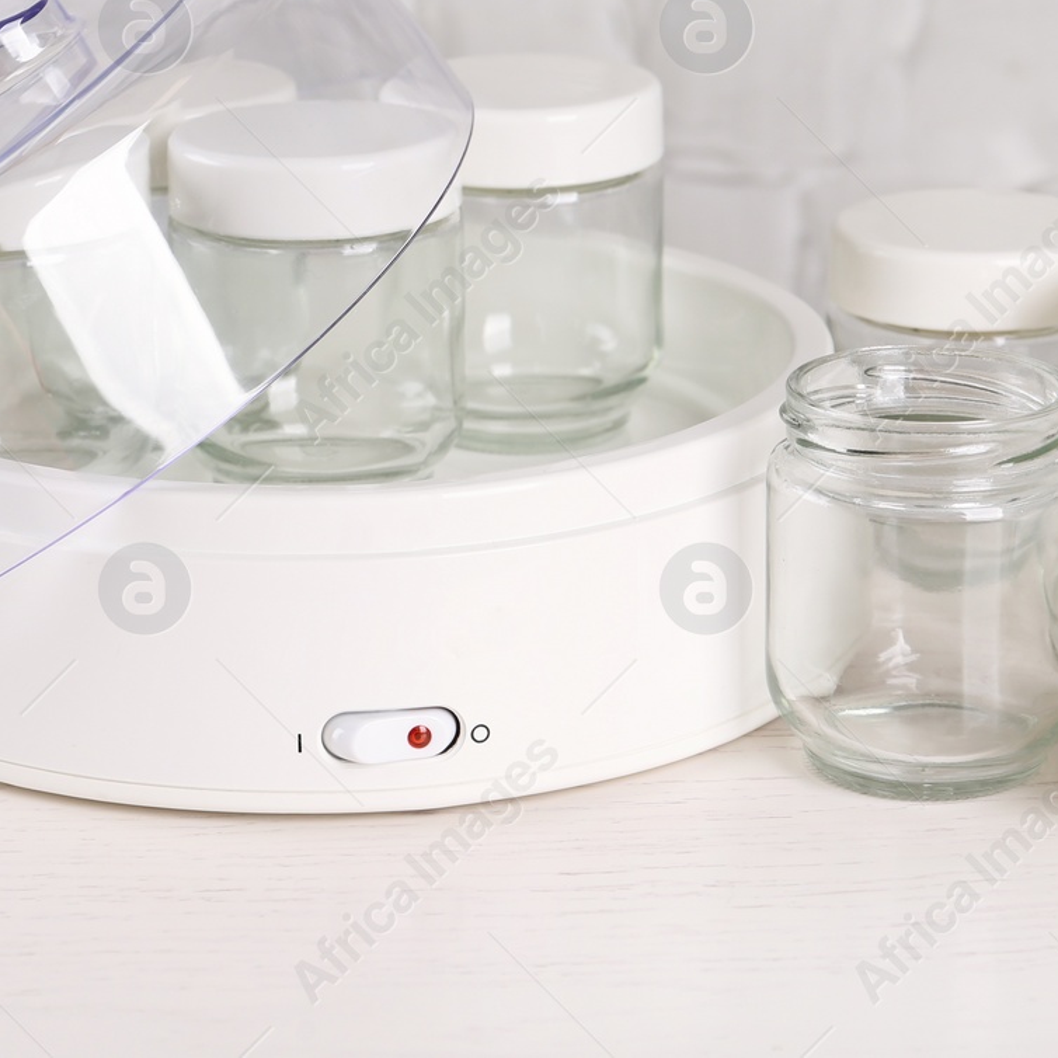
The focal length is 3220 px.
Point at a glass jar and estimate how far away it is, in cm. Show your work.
Location: (926, 567)
Opposite edges: (926, 347), (926, 796)
Apparent size = 796 - 347 = 449 px
Real size ~ 10.0 cm
Distance from the camera = focal length * real size / apparent size = 3220 * 10.0 / 449 = 71.7 cm
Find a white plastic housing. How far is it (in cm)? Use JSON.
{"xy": [324, 594], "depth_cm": 68.3}
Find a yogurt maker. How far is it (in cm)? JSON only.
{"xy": [75, 410], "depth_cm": 68.1}
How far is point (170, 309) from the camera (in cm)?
66.0
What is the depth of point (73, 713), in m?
0.700
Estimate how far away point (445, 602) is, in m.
0.687
